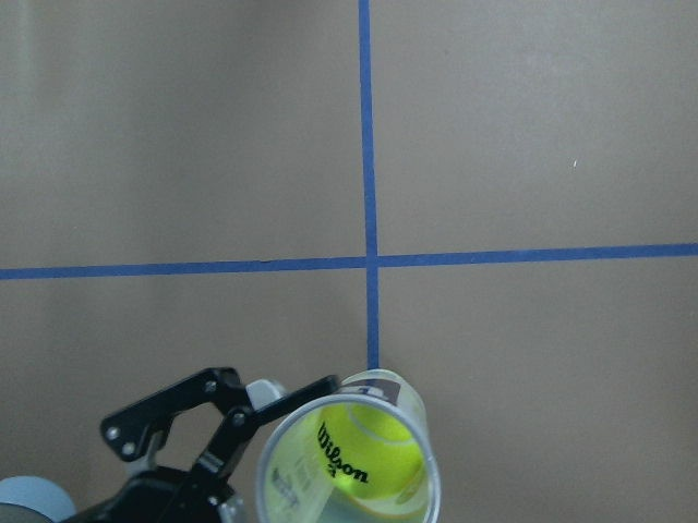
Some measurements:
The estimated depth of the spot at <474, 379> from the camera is 419 millimeters.
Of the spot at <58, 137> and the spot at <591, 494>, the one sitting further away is the spot at <58, 137>.
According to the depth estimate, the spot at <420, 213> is 444 millimeters from the camera.
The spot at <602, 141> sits 435 millimeters from the camera.
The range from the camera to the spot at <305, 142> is 464 millimeters.
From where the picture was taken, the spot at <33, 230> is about 482 millimeters away.
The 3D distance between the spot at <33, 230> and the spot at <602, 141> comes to 530 millimeters.
